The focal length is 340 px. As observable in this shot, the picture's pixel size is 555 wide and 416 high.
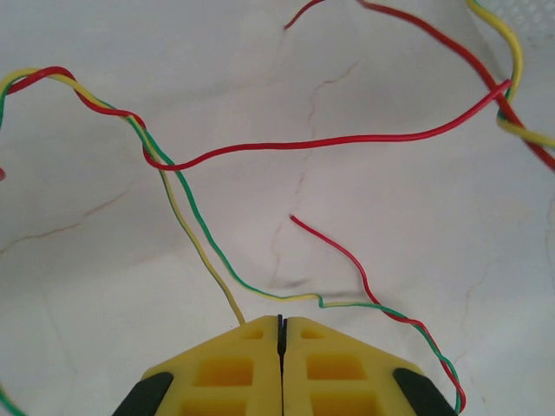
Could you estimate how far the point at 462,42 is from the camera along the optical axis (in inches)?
14.50

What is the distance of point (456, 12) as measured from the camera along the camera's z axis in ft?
1.245

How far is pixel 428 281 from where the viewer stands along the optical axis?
0.266 metres

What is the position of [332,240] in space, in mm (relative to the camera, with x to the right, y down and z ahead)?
(40, 24, 249)

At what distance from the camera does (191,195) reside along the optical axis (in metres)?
0.224

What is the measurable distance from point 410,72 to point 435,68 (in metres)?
0.036

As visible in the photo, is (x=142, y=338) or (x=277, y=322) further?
(x=142, y=338)

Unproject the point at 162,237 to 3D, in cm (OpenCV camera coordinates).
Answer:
(-7.1, 1.9, 21.0)

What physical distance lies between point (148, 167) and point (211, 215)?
5.0 centimetres

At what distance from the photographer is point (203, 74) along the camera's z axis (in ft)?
0.829

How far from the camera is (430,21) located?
1.181ft

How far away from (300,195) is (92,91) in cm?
15.7

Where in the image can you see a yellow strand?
(205, 260)

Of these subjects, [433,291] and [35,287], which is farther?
[433,291]

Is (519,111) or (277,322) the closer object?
(277,322)

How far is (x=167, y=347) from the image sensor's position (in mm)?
194

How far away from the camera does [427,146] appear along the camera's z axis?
1.006ft

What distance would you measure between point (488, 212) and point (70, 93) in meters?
0.347
